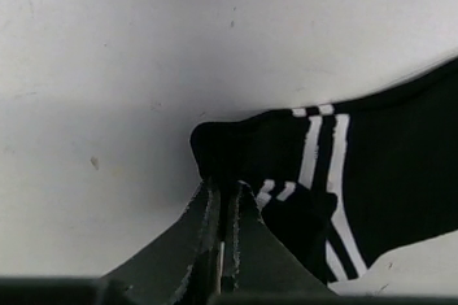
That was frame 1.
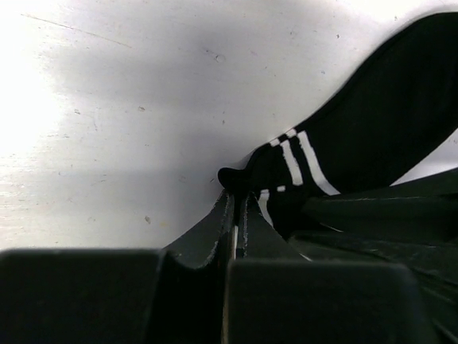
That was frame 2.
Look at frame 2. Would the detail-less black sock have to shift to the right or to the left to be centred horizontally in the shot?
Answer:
Left
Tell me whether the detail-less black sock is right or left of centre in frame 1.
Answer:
Right
